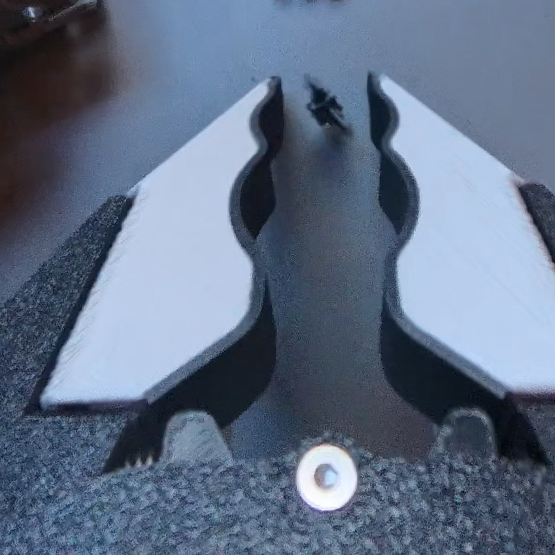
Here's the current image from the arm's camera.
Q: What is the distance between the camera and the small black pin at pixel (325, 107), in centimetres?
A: Approximately 14.3 cm.
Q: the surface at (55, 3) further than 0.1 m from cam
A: yes
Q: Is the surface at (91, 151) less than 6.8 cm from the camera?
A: no
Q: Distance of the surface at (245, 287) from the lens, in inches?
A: It's about 3.2 in away.
